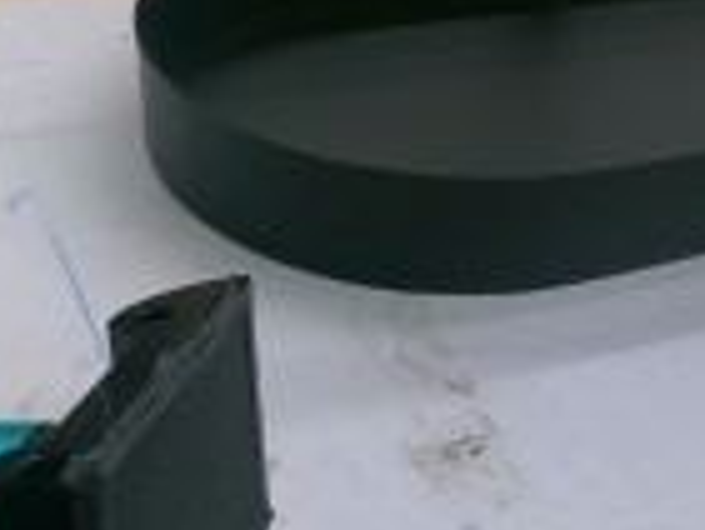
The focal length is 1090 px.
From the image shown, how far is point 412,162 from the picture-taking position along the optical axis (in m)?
0.282

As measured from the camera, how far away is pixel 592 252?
0.238 metres

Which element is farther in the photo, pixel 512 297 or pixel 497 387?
pixel 512 297

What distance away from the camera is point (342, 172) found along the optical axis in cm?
22.5

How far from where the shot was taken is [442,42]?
33.8 centimetres

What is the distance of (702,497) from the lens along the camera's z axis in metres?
0.191

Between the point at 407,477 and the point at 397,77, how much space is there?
15.4 centimetres

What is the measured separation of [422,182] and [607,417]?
6.0cm

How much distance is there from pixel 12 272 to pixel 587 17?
0.676 feet

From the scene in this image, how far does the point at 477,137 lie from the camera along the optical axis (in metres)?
0.294

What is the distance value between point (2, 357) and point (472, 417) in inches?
3.62

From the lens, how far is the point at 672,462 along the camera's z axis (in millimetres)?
199

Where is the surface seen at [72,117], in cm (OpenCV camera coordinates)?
(-7.1, -3.7, 29.7)

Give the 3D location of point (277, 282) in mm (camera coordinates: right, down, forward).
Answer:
(-15, 4, 242)

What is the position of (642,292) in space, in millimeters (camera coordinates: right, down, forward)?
(66, 6, 241)

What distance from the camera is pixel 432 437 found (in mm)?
204

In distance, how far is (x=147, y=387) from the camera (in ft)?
0.269

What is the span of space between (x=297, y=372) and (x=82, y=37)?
160 mm
